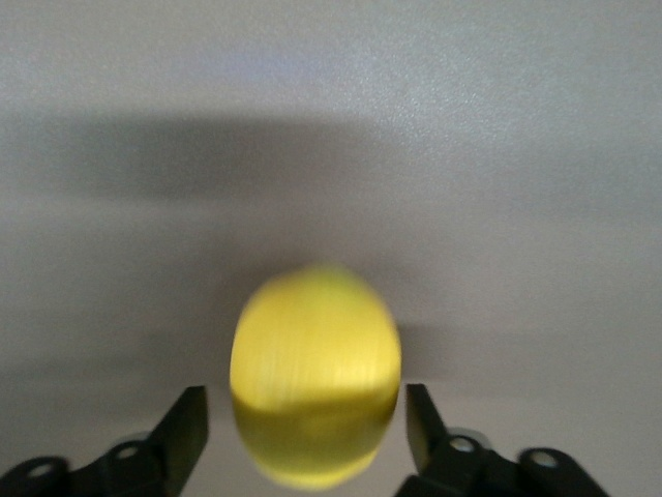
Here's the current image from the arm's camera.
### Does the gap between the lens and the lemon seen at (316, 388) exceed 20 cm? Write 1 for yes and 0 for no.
0

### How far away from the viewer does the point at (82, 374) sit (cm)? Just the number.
17.2

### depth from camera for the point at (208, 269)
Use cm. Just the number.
16.0

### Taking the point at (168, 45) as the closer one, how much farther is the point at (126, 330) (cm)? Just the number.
3.2

